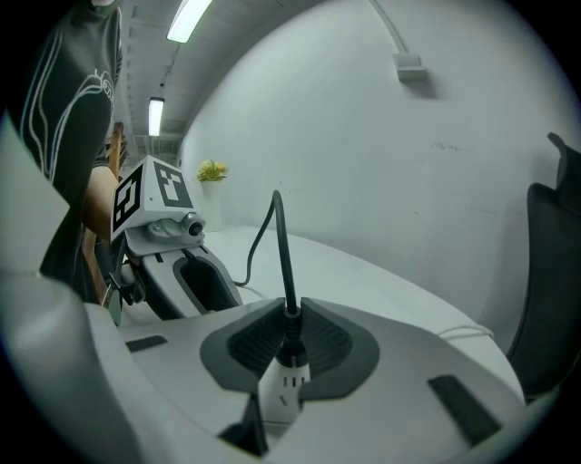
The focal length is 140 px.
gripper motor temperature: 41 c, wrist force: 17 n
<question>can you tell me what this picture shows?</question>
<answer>a gripper is holding a black plug at a white power strip on a white table, with another gripper and a person in dark clothes off to the left.</answer>
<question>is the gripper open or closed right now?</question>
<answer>it's mostly closed, with its jaws around a black plug.</answer>
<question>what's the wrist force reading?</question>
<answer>the wrist force is 17 n.</answer>
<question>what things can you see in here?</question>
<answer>there's a black plug and cable, a white power strip, a second gripper with black and white markers, a white table, yellow flowers in a white vase, a black chair, ceiling lights and part of a person.</answer>
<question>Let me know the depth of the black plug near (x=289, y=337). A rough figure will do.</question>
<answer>Roughly 4 inches from the viewpoint.</answer>
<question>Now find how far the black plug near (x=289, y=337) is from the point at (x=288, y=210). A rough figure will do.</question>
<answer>I'd say 21 inches.</answer>
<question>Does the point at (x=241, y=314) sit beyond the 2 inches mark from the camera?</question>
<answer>Yes.</answer>
